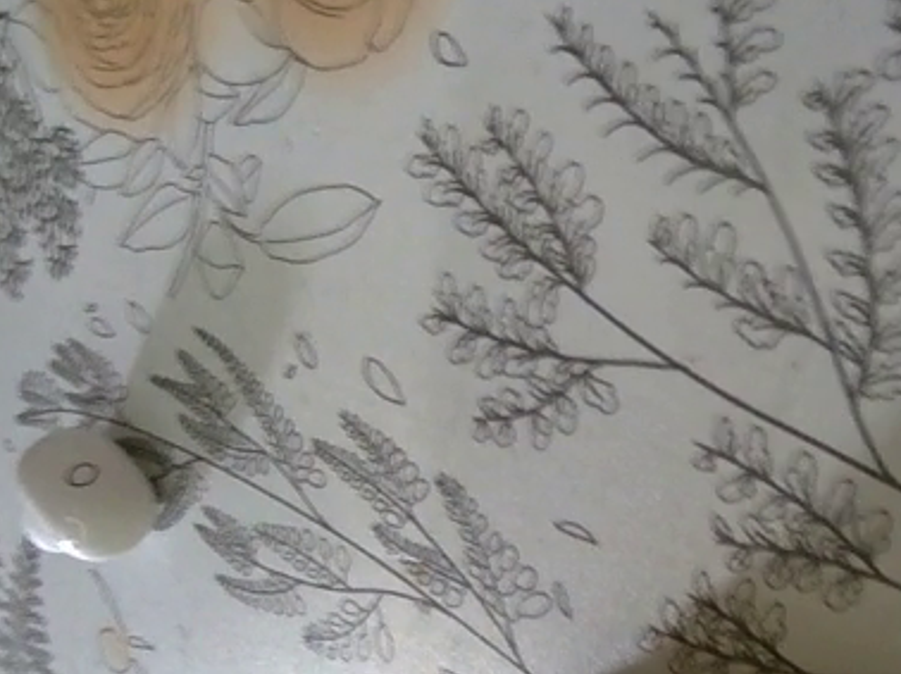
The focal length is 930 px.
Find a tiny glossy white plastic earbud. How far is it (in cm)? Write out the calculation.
Location: (94, 508)
Edges: (30, 448), (129, 547)
Apparent size = √((129 - 30)² + (547 - 448)²) = 140 px
Real size ≈ 2.0 cm
Depth = focal length · real size / apparent size = 930 · 2.0 / 140 = 13.3 cm
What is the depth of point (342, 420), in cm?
11.3
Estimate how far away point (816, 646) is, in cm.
8.3
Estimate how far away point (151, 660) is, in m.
0.147
